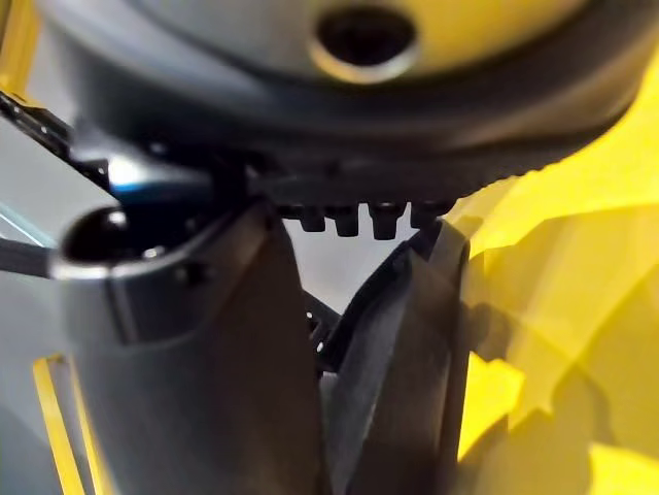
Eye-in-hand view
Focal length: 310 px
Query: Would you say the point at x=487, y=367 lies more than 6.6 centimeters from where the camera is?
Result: Yes
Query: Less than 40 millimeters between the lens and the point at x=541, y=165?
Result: No
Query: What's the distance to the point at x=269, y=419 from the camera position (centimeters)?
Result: Approximately 6.0 centimeters
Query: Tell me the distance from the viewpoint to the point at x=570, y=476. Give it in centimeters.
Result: Approximately 6.7 centimeters
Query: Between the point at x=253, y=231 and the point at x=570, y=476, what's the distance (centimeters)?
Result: Approximately 8.6 centimeters
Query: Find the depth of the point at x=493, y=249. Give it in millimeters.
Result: Approximately 138 millimeters
